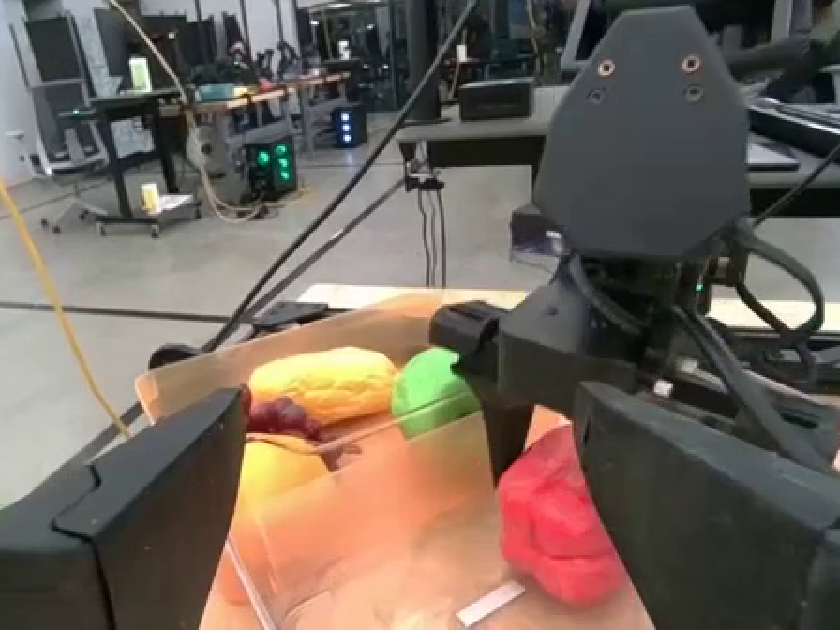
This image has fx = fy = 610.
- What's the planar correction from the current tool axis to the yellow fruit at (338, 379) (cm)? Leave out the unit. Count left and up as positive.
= [2.0, -14.8]
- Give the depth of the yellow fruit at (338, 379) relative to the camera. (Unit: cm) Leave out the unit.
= 43.5
